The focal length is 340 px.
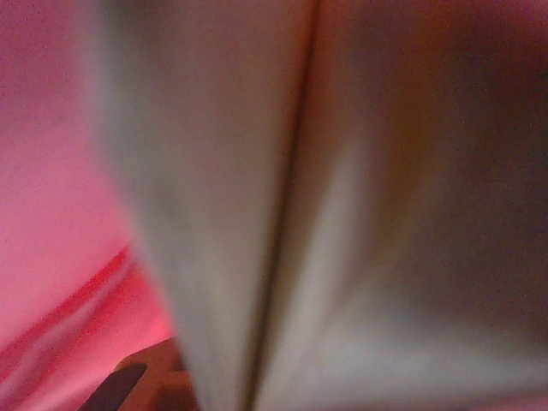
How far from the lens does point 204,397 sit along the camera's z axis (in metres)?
0.060

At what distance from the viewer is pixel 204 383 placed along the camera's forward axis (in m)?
0.060

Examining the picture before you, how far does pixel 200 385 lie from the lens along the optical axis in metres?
0.059

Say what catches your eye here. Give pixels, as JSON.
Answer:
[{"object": "book", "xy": [214, 197]}]
